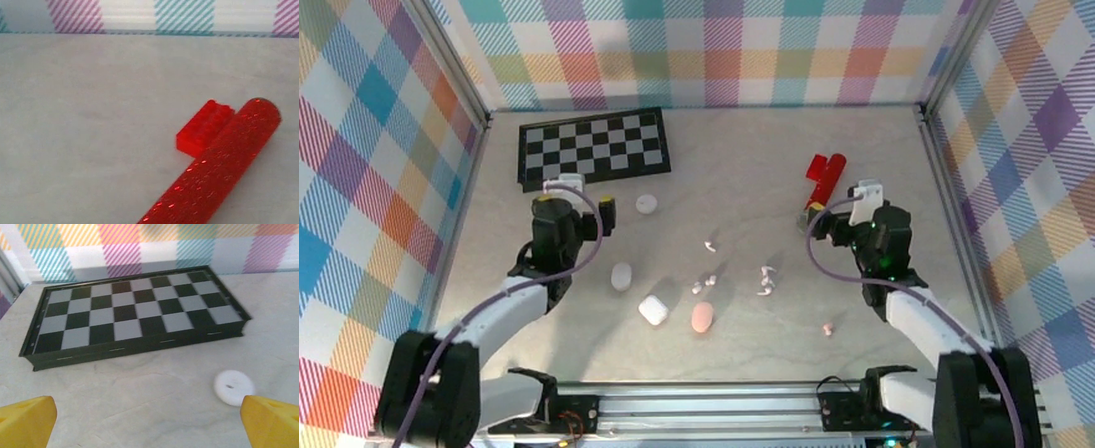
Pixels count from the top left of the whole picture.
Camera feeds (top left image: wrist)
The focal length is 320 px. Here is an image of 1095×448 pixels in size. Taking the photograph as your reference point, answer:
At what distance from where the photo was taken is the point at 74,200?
27.9 cm

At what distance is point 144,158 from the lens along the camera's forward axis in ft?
1.013

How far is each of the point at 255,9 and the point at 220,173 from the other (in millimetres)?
308

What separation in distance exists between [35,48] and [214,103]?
0.306 metres

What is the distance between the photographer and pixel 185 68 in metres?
0.418

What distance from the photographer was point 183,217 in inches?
8.57

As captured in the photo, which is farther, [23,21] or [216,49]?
[23,21]

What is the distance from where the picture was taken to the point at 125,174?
0.297m

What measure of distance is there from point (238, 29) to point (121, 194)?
1.075 ft

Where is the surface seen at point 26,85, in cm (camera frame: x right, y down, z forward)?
(-16.1, -3.5, 42.0)

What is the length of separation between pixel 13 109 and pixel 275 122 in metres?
0.296

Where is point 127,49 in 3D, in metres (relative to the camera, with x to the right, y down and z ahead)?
(-0.032, -0.090, 0.465)

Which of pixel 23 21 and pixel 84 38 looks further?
pixel 23 21

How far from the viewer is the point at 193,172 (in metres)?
0.246

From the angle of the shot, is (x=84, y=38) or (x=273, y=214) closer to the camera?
(x=273, y=214)

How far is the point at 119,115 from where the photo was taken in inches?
14.15

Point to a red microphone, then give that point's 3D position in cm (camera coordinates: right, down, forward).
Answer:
[200, 190], at (3.8, 5.9, 23.4)

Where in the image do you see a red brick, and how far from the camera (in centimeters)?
(204, 126), 30.7 centimeters

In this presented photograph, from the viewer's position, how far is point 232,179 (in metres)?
0.247
